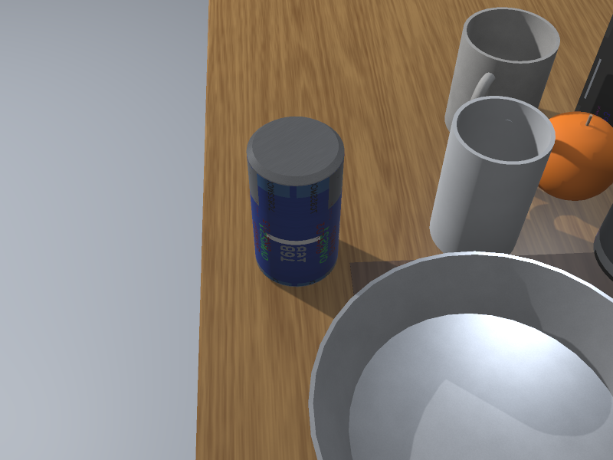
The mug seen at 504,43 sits 63.1 cm from the camera.
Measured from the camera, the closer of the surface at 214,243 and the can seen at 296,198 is the can seen at 296,198.
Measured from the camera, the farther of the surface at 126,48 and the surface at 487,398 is the surface at 126,48.
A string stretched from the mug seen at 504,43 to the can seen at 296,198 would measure 30.2 cm.
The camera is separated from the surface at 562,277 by 48.7 cm.
